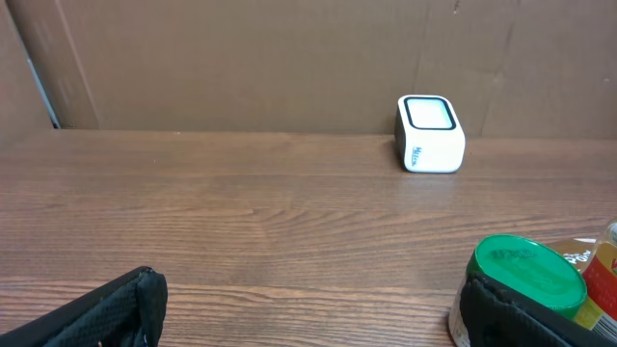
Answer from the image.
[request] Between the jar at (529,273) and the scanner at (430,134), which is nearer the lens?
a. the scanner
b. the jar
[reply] b
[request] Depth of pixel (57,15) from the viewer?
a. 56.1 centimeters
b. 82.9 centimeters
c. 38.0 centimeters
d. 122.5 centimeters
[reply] a
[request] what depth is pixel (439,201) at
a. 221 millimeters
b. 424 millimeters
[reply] b
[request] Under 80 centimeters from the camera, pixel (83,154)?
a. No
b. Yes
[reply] b
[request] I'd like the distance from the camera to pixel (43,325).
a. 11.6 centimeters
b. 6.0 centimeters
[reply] b
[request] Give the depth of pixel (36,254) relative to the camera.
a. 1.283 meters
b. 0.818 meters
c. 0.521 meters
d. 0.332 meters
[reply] d
